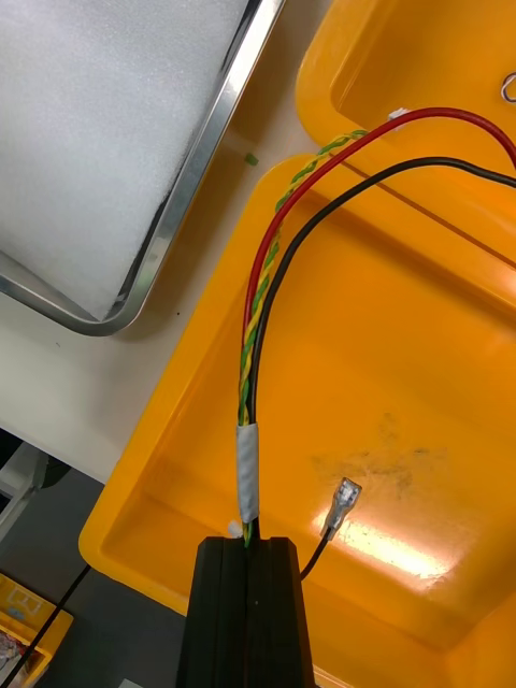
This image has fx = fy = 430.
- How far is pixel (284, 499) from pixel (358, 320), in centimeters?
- 15.4 centimeters
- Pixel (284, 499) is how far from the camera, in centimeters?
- 33.2 centimeters
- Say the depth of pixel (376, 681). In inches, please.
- 12.4 inches
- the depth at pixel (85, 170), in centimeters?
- 26.3 centimeters
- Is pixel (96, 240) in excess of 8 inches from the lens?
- yes
